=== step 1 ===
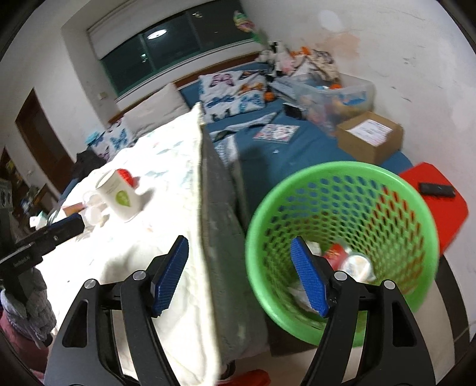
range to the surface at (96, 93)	148 centimetres.
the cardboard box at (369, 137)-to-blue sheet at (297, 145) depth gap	20 centimetres.
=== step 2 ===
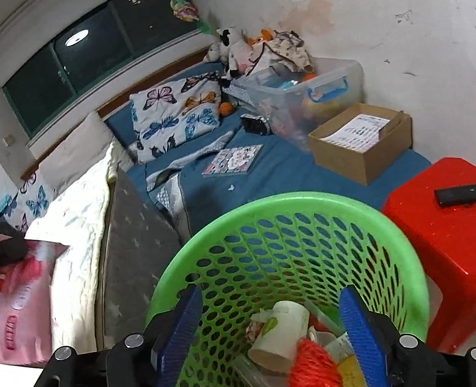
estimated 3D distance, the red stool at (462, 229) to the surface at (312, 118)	57 centimetres.
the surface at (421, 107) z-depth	57 centimetres.
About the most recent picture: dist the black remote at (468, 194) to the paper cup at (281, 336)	43 centimetres.
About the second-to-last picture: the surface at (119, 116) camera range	177 centimetres.
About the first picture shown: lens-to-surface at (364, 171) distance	25 centimetres.
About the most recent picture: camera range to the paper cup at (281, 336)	27 centimetres.
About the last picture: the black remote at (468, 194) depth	35 centimetres.
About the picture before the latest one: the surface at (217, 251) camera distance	22 centimetres.
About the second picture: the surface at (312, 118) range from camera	79 centimetres.
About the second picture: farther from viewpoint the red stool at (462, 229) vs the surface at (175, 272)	The red stool at (462, 229).
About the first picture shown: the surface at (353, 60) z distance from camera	61 centimetres.
